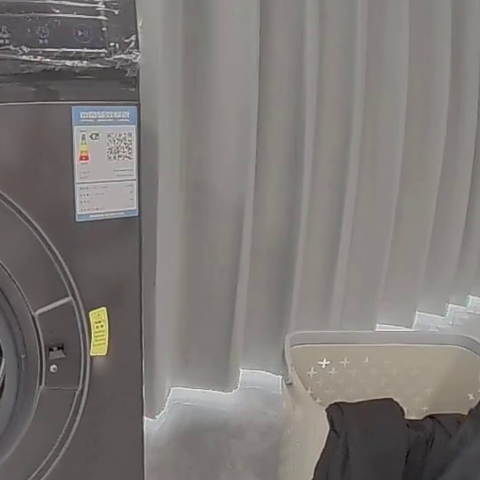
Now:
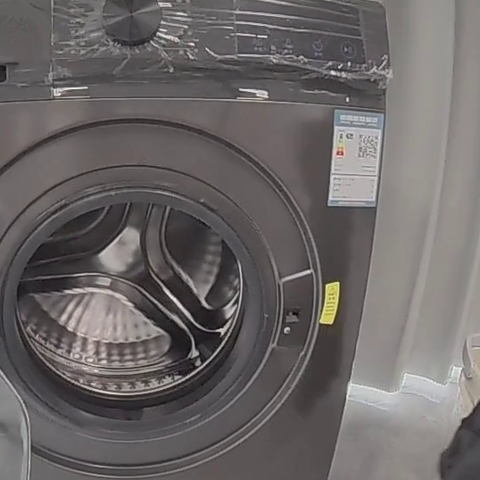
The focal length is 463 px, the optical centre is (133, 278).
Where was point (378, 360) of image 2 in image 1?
[210, 361]
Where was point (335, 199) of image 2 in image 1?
[85, 212]
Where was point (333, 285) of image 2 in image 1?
[98, 311]
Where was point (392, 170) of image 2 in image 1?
[198, 165]
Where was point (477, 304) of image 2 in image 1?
[307, 292]
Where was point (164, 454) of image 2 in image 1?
out of view
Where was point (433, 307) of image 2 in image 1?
[260, 301]
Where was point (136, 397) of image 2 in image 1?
out of view
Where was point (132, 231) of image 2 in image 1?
out of view
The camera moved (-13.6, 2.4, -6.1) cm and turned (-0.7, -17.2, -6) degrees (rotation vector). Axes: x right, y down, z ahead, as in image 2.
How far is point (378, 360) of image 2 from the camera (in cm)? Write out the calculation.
In image 1: (210, 361)
Lens distortion: too large to triangulate
Depth ≈ 113.8 cm
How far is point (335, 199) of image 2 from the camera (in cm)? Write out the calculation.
In image 1: (85, 212)
Lens distortion: too large to triangulate
Depth ≈ 50.1 cm
